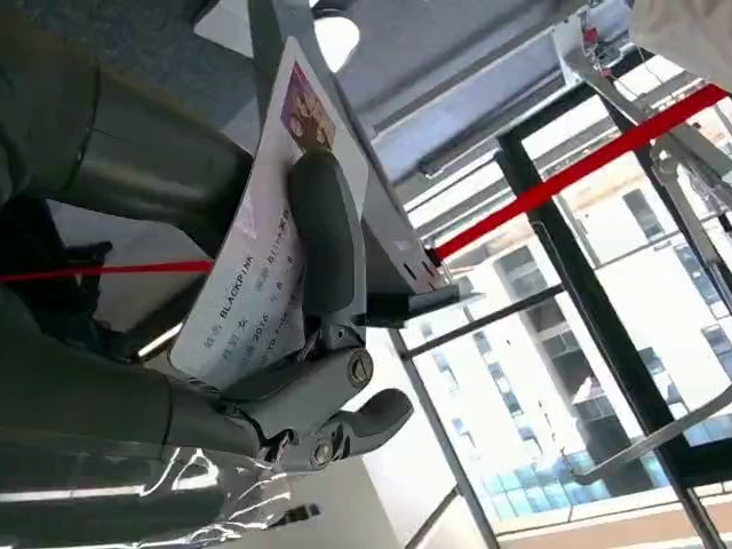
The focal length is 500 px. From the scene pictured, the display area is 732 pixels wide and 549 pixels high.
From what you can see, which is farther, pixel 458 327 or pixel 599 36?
pixel 458 327

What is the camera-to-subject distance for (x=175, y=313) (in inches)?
140.91

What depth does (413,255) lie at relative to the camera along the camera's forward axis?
1.261 m

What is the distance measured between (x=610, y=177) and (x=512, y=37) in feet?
4.169

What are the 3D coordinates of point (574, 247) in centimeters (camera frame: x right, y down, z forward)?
(127.1, -16.4, 313.9)

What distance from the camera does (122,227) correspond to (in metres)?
2.272

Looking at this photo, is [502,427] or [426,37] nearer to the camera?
[426,37]

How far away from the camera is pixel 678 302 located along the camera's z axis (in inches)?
114.42

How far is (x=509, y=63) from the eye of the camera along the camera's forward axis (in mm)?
2567

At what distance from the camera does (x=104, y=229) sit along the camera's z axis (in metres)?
2.210

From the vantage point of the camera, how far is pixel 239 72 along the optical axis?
1.656m

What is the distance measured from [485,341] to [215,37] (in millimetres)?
2658

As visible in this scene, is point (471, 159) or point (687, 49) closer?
point (687, 49)

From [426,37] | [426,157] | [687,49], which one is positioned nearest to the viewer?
[687,49]

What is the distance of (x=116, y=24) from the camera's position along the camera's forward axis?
4.114ft

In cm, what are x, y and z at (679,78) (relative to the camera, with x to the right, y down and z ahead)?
(179.7, -112.9, 298.5)

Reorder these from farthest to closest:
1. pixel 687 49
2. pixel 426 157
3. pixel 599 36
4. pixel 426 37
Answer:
pixel 426 157 → pixel 599 36 → pixel 426 37 → pixel 687 49

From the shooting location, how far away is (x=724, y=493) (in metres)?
2.799

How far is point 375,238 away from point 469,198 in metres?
2.588

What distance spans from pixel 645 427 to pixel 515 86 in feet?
6.749

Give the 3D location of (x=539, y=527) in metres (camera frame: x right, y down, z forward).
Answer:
(1.116, 1.644, 3.270)

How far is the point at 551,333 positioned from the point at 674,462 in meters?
0.937

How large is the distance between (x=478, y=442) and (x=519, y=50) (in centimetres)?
247.7
